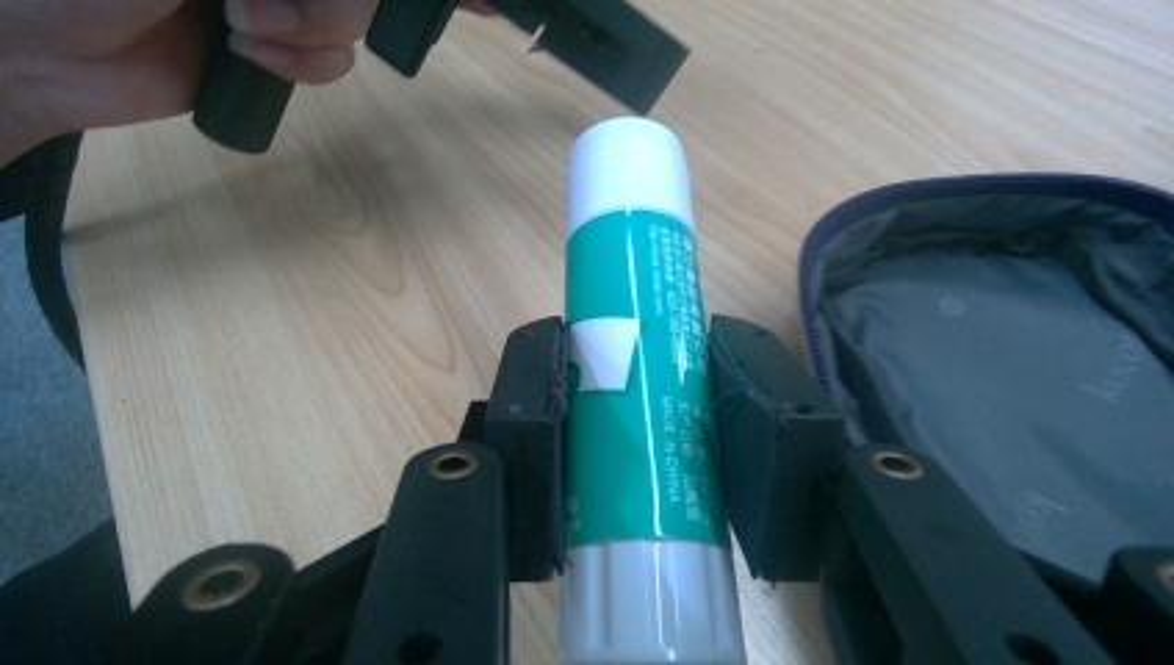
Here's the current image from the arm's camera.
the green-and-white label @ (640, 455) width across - 0.020 metres
